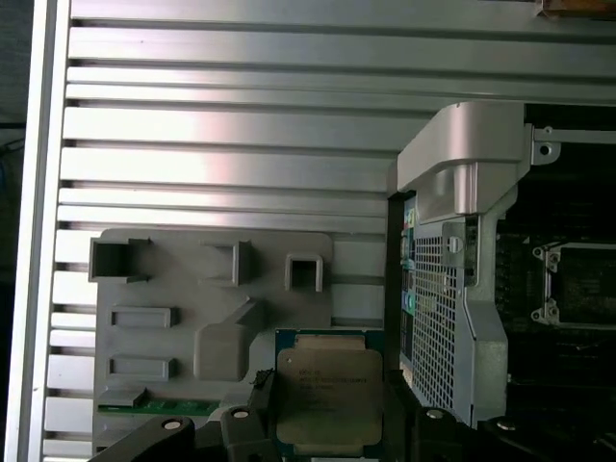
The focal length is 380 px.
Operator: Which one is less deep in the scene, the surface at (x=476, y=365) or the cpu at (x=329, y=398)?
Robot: I'd say the cpu at (x=329, y=398).
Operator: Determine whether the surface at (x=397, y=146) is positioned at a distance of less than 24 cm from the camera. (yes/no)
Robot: no
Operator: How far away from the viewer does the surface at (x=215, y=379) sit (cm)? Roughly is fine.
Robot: I'd say 21 cm.
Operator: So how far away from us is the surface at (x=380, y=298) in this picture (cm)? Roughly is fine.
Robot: About 36 cm from the camera.
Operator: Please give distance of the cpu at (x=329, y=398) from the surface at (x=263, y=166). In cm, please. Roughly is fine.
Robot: Estimated: 25 cm.
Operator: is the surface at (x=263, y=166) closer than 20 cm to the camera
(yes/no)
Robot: no
